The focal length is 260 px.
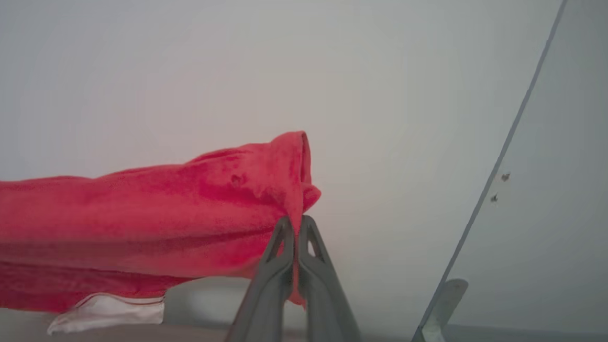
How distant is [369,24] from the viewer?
247 mm

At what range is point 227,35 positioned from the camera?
0.24 m

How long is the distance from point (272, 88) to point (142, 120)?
0.15 m

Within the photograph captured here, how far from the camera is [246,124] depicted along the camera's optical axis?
284 millimetres

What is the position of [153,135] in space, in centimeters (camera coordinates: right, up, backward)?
(-17.0, 4.0, -28.3)

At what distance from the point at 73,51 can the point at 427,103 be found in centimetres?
36.6

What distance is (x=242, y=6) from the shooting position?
0.767 feet

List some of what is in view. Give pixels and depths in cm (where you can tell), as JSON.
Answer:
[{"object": "garment", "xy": [141, 214]}, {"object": "wall", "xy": [166, 68], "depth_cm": 25.3}]

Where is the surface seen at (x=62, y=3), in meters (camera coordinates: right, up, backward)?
(-0.227, 0.158, -0.223)

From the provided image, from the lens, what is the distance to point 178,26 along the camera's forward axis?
237mm

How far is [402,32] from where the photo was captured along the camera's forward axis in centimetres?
25.2

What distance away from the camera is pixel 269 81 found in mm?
265

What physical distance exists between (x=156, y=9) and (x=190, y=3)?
1.27 inches

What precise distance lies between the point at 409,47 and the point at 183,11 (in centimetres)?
21.7

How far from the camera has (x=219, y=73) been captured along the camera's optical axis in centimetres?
25.8
